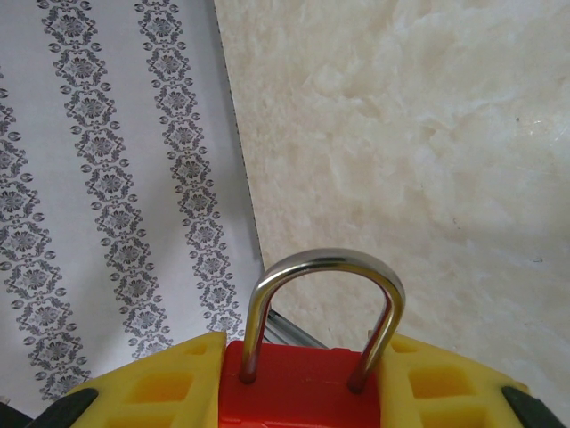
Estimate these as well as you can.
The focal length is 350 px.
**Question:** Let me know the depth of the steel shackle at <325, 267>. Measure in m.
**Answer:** Estimated at 0.069 meters.

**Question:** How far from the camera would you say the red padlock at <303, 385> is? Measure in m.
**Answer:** That's 0.082 meters.

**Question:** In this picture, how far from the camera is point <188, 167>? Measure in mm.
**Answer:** About 618 millimeters.

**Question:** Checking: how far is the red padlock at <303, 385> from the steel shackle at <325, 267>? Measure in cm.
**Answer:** Estimated: 3.3 centimeters.

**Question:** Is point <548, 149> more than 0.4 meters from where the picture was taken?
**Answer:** No

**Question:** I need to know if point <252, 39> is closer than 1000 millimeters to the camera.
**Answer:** Yes

